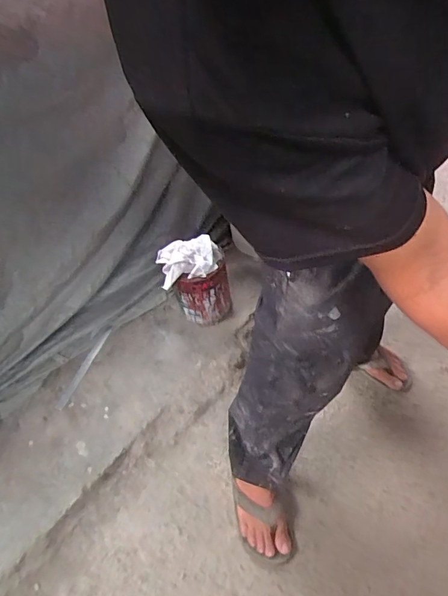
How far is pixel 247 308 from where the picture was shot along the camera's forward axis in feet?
4.260

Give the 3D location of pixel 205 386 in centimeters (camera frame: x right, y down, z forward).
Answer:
(-4.9, 23.5, 113.0)

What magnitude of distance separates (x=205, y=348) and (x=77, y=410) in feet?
1.203

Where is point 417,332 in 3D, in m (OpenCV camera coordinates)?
(0.557, 0.100, 1.210)

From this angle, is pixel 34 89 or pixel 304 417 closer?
pixel 304 417

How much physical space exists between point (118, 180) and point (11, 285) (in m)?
0.398

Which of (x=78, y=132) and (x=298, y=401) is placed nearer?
(x=298, y=401)

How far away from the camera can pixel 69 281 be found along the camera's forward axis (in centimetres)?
112.4

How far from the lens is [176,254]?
3.627 feet

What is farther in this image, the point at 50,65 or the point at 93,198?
the point at 93,198

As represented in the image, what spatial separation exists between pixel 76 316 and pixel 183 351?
1.038 ft

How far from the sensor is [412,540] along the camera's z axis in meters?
0.890

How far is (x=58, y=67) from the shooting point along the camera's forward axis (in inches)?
39.48

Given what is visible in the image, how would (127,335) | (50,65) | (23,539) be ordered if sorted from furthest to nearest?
(127,335) > (50,65) > (23,539)

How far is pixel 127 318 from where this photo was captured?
1.285 metres

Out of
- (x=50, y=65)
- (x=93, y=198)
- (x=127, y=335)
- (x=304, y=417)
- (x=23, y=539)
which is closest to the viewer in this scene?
(x=304, y=417)

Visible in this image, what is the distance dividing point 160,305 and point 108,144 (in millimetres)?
496

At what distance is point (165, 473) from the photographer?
1.012 m

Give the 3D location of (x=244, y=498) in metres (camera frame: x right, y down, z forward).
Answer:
(0.046, 0.440, 0.937)

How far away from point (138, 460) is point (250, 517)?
29.6 centimetres

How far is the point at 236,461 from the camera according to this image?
88.2 centimetres

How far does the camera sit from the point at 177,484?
99.3 centimetres

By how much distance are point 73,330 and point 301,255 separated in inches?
39.01
